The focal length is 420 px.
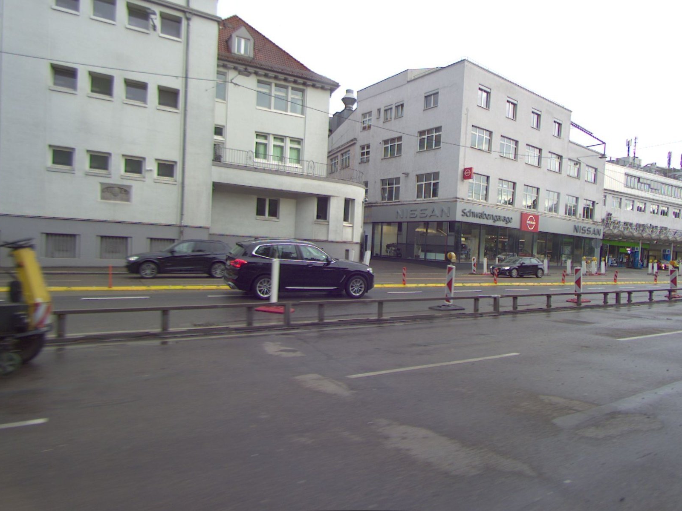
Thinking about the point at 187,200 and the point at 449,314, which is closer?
the point at 449,314

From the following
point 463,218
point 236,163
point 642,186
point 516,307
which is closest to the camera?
point 516,307

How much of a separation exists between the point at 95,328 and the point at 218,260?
13.2ft

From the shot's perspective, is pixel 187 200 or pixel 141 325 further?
pixel 187 200

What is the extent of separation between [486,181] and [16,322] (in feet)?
121

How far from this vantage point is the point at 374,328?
9.32 meters

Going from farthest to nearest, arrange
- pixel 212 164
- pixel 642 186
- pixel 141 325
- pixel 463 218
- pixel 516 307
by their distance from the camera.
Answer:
pixel 642 186 > pixel 463 218 > pixel 212 164 > pixel 516 307 > pixel 141 325

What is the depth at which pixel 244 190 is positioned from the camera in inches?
1063

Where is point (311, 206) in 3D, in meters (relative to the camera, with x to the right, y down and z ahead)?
(-1.92, -3.17, 28.27)

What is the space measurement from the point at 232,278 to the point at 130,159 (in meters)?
15.1

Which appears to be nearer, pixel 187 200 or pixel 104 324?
pixel 104 324

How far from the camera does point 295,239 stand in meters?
28.6

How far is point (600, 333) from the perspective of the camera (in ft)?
26.9

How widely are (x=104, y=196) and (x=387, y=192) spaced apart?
28.8m

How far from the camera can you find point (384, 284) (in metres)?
16.3

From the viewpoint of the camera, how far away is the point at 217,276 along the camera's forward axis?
11.4 metres

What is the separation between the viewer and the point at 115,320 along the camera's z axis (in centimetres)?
847

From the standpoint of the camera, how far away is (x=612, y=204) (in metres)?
71.2

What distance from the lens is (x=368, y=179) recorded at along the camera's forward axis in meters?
44.3

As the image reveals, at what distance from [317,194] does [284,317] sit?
2077 cm

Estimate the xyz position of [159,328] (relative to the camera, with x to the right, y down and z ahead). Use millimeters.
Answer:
(-3190, 1237, 7581)

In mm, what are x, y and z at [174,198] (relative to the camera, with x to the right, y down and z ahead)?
(-9084, -3024, 23591)

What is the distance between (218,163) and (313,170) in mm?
9818
